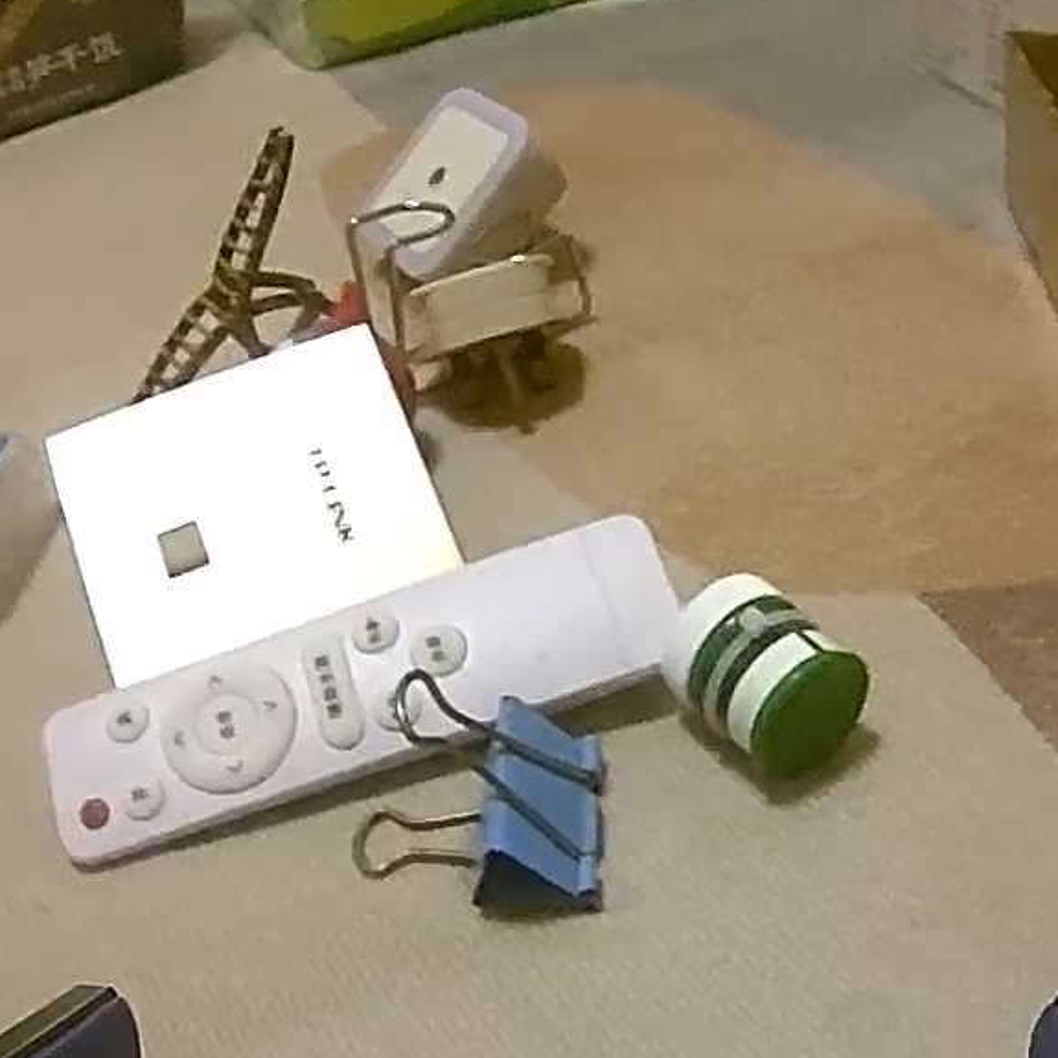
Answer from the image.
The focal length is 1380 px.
Ranking the objects by how close they appear to the image's bottom edge, closest first, does the blue binder clip rank above the white remote control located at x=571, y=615?
(A) no
(B) yes
(B)
If you index the photo as a matrix with rows counted from the top, does the white remote control sit in an earlier row than the blue binder clip?
(A) no
(B) yes
(B)
